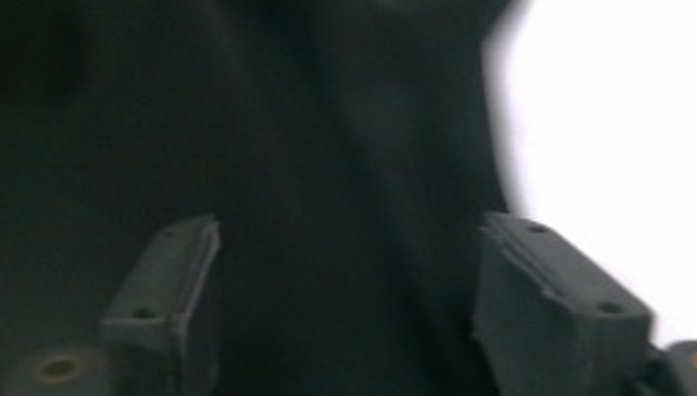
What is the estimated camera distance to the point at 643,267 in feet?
0.447

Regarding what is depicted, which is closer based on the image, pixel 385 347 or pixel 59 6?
pixel 385 347

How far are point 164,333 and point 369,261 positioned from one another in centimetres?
6.2

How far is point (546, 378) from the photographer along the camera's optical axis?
7.8cm

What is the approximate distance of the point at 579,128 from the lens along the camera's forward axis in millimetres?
153

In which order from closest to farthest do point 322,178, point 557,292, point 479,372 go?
1. point 557,292
2. point 479,372
3. point 322,178

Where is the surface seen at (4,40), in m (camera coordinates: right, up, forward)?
(-0.094, 0.043, 0.157)

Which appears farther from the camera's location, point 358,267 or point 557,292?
point 358,267

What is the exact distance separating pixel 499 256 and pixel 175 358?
50 mm

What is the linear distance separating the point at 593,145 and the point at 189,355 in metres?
0.117

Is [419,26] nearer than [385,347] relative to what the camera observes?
No

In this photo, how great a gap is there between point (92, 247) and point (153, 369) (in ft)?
0.230

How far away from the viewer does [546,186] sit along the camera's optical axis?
0.448 feet

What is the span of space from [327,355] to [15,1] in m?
0.131

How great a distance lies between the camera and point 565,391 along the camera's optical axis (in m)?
0.074

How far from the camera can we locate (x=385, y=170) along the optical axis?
132mm

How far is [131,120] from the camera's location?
0.467 ft

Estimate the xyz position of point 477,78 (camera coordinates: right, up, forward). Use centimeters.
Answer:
(3.0, 2.8, 14.7)

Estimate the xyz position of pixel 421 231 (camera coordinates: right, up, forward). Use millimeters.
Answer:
(15, -7, 124)

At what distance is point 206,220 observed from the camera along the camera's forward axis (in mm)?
94

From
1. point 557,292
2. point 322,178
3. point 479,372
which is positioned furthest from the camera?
point 322,178

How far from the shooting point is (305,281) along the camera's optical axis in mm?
118

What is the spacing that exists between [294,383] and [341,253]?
1.10 inches
